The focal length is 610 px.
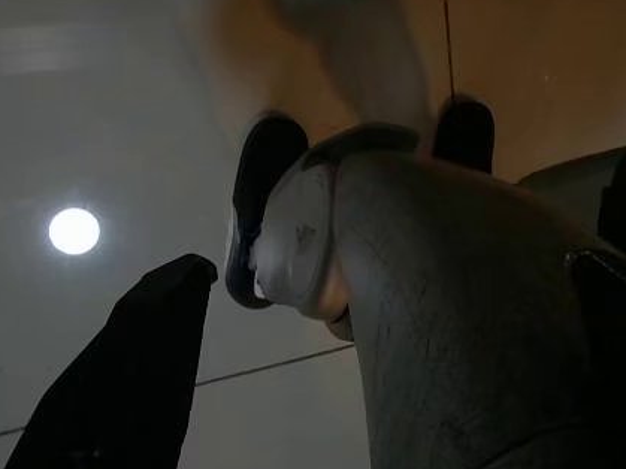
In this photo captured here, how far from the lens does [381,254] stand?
0.179m

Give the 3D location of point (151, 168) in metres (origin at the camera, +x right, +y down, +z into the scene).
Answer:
(-0.153, -0.064, 0.586)

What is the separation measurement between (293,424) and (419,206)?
53.6 centimetres

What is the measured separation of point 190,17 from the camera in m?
0.560

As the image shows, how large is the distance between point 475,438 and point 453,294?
0.038 meters

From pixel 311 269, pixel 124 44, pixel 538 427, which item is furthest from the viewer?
pixel 124 44

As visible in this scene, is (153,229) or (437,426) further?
(153,229)

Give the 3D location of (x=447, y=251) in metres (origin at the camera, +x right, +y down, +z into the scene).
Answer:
(0.035, 0.004, 0.155)

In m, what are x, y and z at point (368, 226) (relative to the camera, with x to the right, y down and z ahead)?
(0.019, -0.003, 0.200)

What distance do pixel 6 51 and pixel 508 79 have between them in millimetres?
487

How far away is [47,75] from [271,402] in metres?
0.392

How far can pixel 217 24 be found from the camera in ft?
1.857

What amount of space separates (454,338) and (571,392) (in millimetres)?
29

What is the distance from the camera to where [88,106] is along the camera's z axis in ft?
1.850

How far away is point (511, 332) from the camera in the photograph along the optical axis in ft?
0.411

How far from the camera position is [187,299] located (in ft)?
0.345

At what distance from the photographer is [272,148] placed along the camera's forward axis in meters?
0.573

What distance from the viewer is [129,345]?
0.280 ft

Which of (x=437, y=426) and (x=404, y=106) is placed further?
(x=404, y=106)

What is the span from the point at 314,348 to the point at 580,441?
0.572 m

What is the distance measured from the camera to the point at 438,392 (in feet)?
0.412

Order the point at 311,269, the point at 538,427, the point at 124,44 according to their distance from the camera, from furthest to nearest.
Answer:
the point at 124,44
the point at 311,269
the point at 538,427
